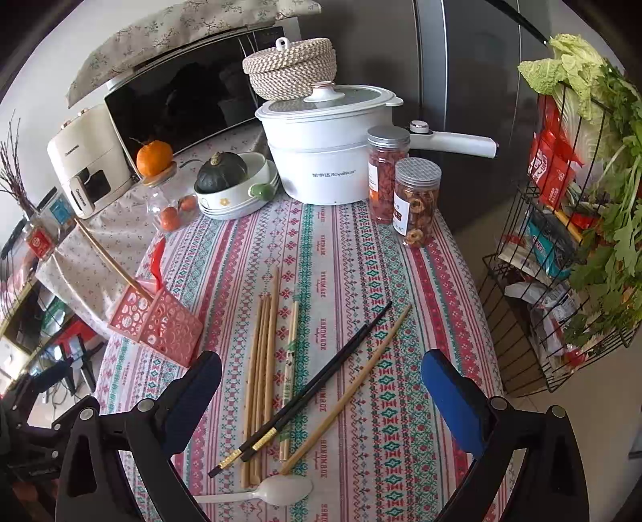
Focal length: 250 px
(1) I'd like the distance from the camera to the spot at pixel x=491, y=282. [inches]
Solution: Estimated at 16.3 inches.
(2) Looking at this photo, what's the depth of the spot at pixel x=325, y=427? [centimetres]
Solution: The camera is 21.5 centimetres from the spot at pixel x=325, y=427.
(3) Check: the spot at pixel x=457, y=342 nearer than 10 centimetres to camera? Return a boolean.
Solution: False
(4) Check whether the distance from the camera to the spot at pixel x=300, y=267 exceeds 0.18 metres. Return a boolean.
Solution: True
